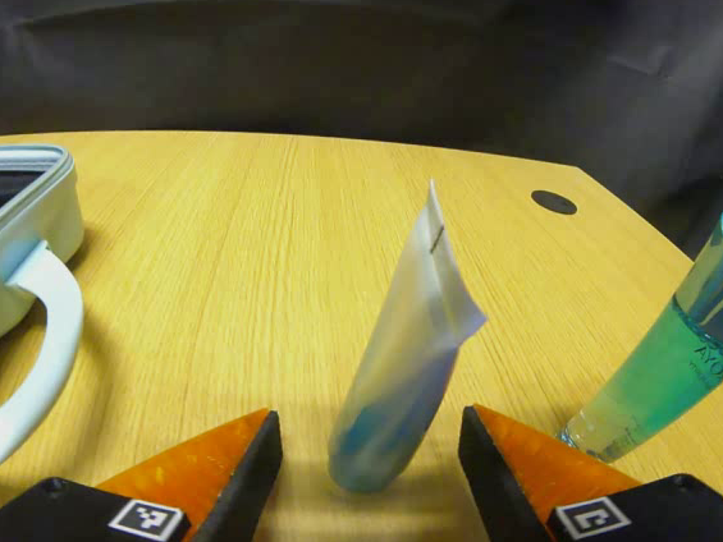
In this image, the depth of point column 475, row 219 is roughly 14 inches.
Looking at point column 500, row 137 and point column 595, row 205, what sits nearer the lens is point column 595, row 205.
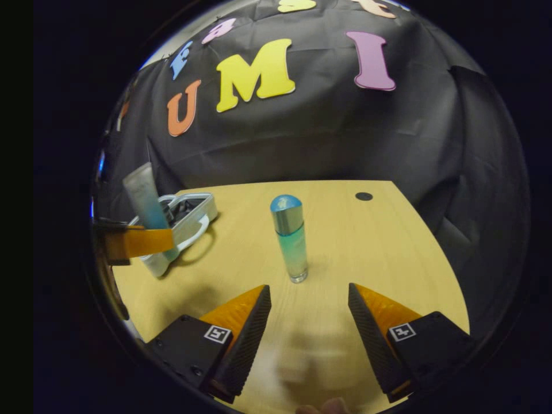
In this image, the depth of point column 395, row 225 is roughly 14 inches.
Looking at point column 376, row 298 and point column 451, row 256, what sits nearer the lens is point column 376, row 298.
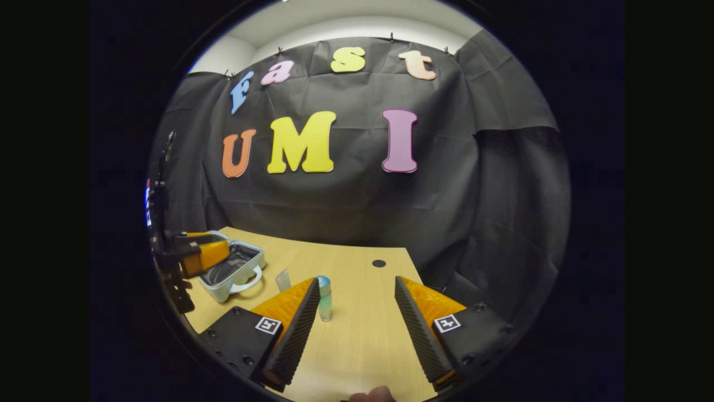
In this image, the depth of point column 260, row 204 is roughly 31 inches.
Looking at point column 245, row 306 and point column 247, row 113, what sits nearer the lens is point column 245, row 306.
